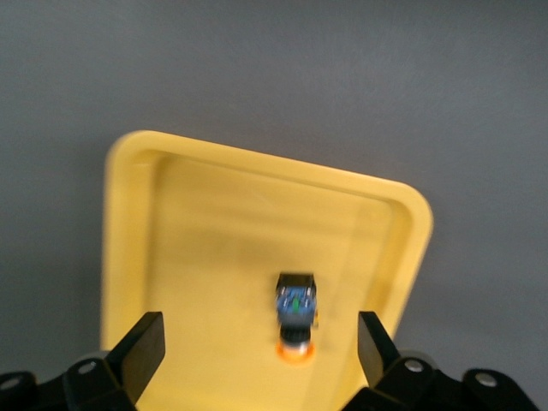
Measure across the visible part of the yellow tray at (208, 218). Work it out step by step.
True size ≈ 26.6 cm
Opposite edges: (104, 262), (397, 322)
Size in pixels = √((397 - 104)² + (322 - 262)²) = 299 px
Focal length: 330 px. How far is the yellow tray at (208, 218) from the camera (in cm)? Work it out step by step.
Depth = focal length · true size / size in pixels = 330 · 26.6 / 299 = 29.4 cm
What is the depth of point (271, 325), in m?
0.334
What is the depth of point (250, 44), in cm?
26.1
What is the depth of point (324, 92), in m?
0.267
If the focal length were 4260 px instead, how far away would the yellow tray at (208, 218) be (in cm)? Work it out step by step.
Depth = focal length · true size / size in pixels = 4260 · 26.6 / 299 = 379.0 cm
